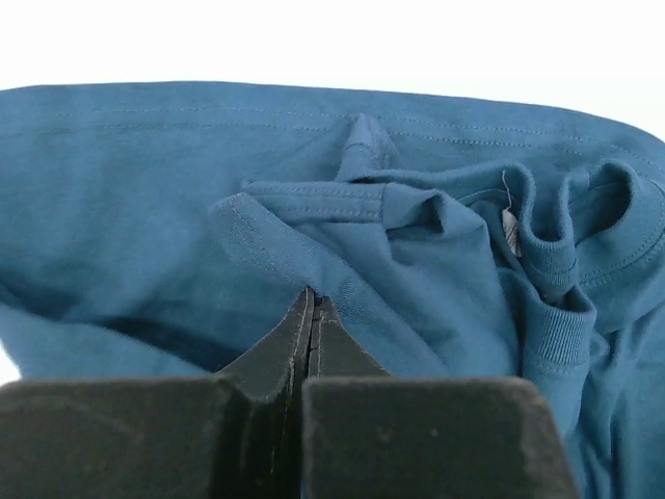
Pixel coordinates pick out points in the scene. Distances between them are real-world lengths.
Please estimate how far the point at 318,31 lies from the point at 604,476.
0.244 m.
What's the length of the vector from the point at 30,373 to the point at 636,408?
0.267 m.
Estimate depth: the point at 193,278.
0.172 m.
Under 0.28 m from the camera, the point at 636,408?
Yes.
